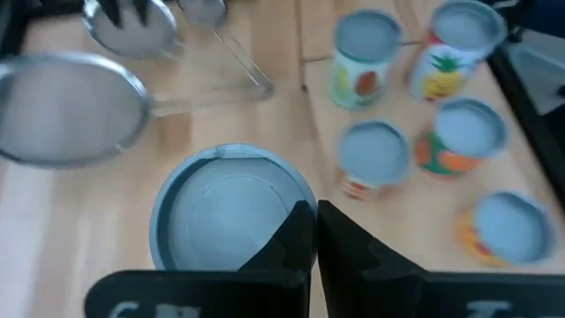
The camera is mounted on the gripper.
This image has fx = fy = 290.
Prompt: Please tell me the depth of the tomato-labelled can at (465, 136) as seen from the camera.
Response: 0.255 meters.

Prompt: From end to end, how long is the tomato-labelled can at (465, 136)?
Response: 0.079 meters.

